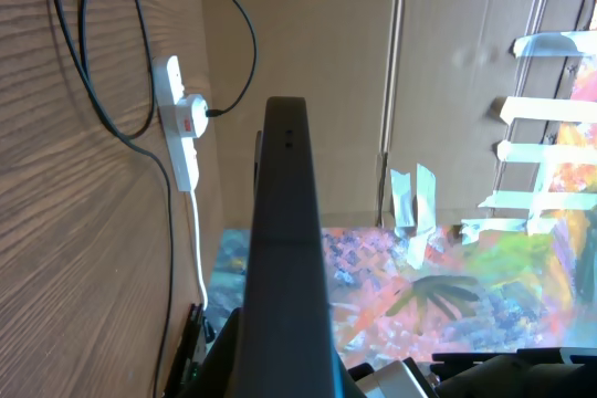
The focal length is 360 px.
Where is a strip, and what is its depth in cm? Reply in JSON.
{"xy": [513, 108], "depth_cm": 87.5}
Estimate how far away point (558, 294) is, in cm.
109.9
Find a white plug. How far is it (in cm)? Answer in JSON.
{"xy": [184, 110], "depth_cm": 48.6}
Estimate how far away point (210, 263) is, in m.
0.808
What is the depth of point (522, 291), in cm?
110.0
